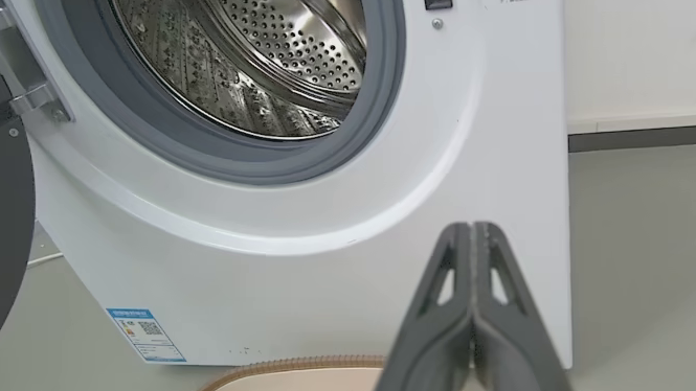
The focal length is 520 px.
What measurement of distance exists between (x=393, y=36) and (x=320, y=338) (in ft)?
1.32

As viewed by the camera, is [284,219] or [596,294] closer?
[284,219]

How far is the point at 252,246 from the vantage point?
618 millimetres

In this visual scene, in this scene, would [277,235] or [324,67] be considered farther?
[324,67]

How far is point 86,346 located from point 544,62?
890 mm

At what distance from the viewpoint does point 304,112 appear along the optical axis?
0.86 m

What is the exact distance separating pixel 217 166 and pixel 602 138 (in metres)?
0.79

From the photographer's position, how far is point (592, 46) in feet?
3.01

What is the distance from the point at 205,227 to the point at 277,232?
0.09 meters

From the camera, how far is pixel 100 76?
22.30 inches

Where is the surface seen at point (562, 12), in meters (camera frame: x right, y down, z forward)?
(0.159, -0.140, 0.370)

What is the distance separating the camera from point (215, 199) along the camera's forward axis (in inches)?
23.98

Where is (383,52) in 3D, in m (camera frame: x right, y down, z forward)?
(0.030, -0.122, 0.450)

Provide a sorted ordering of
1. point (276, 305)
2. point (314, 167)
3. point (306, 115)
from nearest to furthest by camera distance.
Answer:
1. point (314, 167)
2. point (276, 305)
3. point (306, 115)

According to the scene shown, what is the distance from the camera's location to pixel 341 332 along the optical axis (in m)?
0.66

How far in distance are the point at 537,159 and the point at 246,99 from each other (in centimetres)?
53.1

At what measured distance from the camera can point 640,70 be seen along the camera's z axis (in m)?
0.91

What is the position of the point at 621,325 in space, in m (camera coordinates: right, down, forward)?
(0.375, 0.182, 0.658)

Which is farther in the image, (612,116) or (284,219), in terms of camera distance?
(612,116)

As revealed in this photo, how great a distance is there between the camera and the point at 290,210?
1.923ft

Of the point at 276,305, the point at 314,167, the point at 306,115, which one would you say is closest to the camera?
the point at 314,167

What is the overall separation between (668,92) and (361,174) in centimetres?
74.1

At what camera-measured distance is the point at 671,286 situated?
0.69 m
